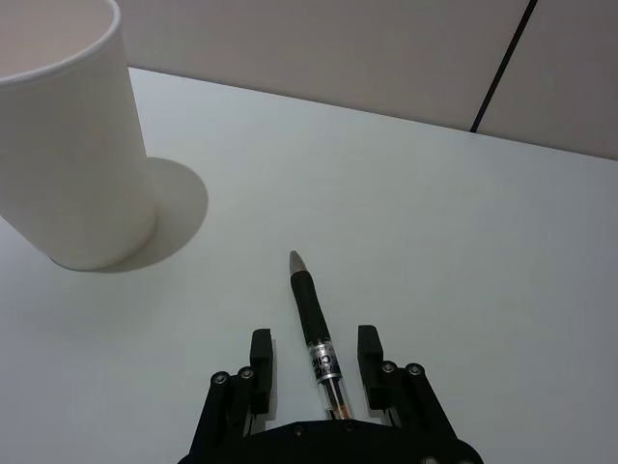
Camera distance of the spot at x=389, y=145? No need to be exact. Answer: The depth is 31 centimeters.
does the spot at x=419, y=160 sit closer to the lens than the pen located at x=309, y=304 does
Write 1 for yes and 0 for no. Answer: 0
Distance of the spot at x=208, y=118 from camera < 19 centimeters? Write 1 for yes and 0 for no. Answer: 0
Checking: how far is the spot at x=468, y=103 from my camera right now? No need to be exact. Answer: Estimated at 30 centimeters.
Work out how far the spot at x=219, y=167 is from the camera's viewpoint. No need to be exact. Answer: Somewhere near 28 centimeters.
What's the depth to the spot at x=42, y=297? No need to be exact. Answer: About 22 centimeters.
